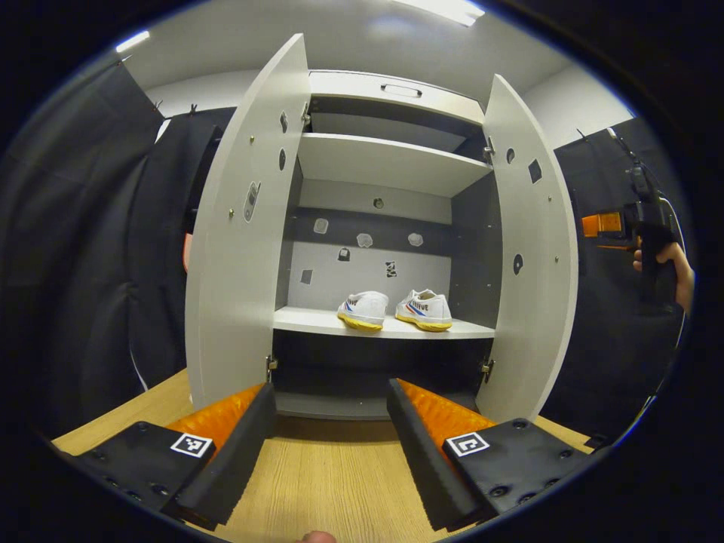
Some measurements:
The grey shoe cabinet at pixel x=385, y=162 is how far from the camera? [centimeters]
57.6 cm

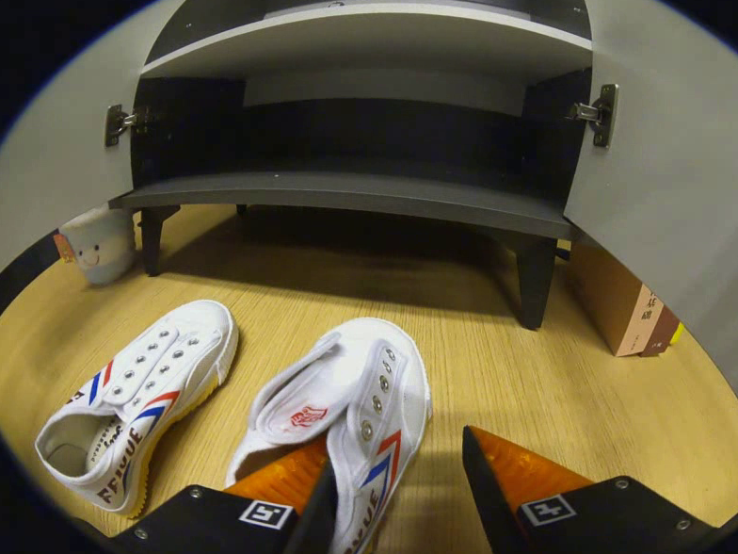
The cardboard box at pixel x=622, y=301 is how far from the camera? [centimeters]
22.0 cm

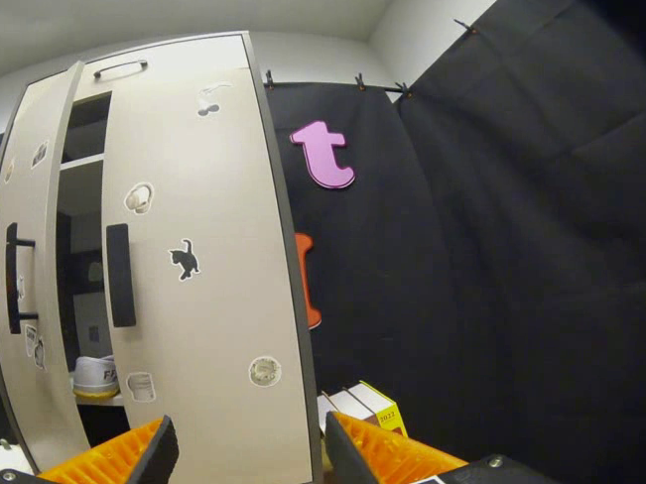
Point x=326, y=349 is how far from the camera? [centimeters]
82.2 cm

